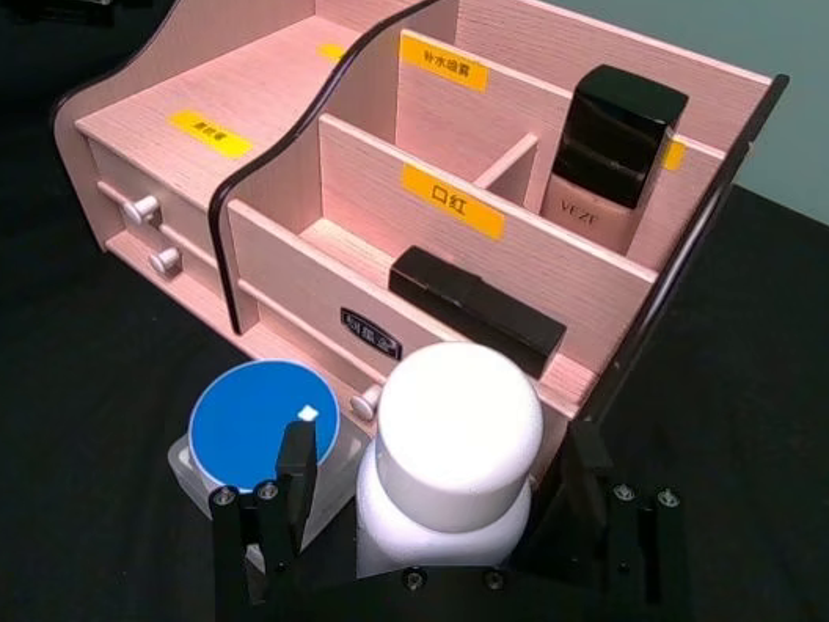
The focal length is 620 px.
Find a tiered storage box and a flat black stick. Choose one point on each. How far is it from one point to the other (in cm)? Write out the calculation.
Tiered storage box: at (230, 55), depth ≈ 35.7 cm
Flat black stick: at (471, 310), depth ≈ 25.3 cm
Gap in the image plane ≈ 18.8 cm
Depth gap = 35.7 - 25.3 = 10.4 cm
Distance = sqrt(gap in the image plane^2 + depth gap^2) = sqrt(18.8^2 + 10.4^2) = 21.5 cm
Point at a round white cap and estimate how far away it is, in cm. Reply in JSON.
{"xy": [456, 420], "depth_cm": 12.3}
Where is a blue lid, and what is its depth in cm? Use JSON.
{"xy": [261, 420], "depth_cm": 22.3}
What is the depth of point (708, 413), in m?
0.298
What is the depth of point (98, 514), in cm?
24.6
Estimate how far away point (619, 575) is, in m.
0.117
